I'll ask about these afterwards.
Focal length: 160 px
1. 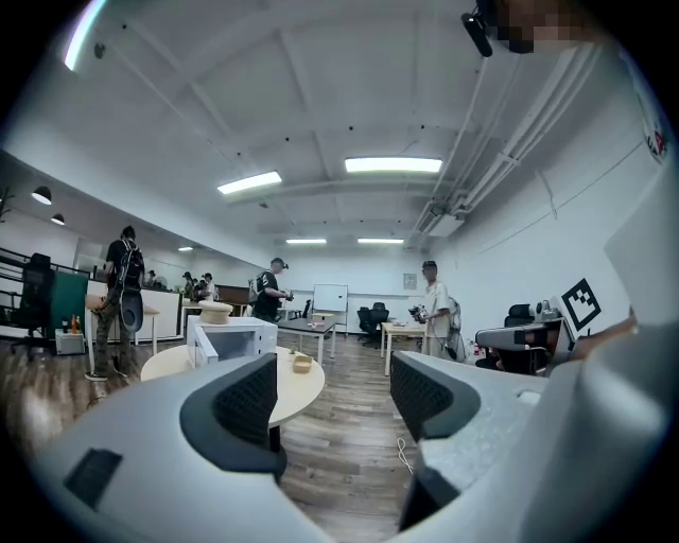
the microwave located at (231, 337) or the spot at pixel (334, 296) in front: The microwave located at (231, 337)
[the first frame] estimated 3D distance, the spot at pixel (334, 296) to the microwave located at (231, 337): 4.87 meters
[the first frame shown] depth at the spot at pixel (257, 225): 5.02 meters
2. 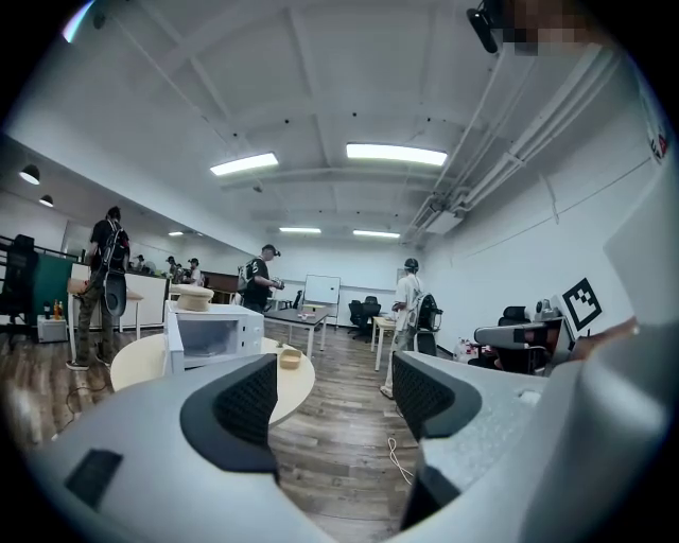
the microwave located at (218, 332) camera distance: 0.72 meters
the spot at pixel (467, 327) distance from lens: 2.61 meters
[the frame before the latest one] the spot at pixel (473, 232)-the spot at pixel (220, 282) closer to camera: The spot at pixel (473, 232)
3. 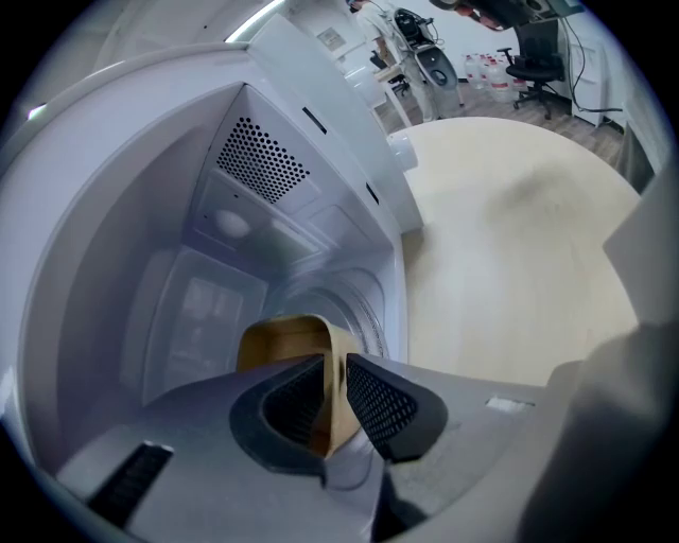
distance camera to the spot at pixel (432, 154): 0.25 meters
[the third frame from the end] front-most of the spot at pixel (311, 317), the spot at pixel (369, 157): The spot at pixel (369, 157)
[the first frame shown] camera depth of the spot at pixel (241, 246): 4.41 meters
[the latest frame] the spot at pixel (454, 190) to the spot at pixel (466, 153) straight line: 0.10 meters
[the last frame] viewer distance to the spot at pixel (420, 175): 0.25 meters
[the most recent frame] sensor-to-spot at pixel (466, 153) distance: 0.20 meters
